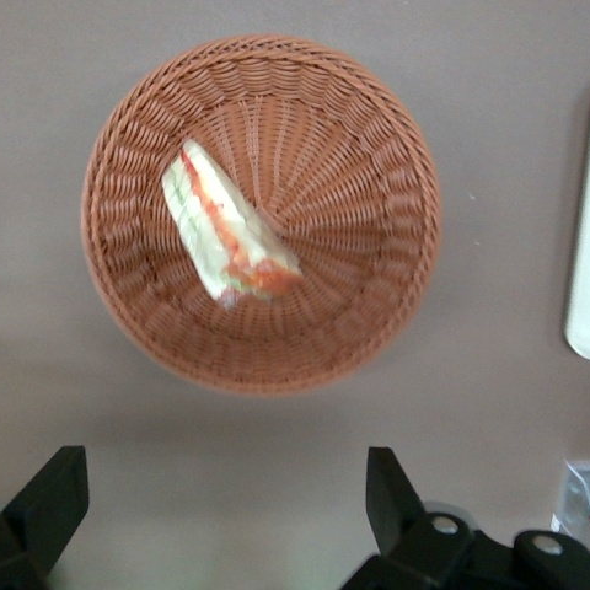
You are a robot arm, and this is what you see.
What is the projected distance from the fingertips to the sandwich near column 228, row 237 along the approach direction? 18.7 cm
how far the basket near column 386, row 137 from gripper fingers 30.2 cm
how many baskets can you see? just one
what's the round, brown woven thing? it's a wicker basket.
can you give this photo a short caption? wrapped food in a wicker basket
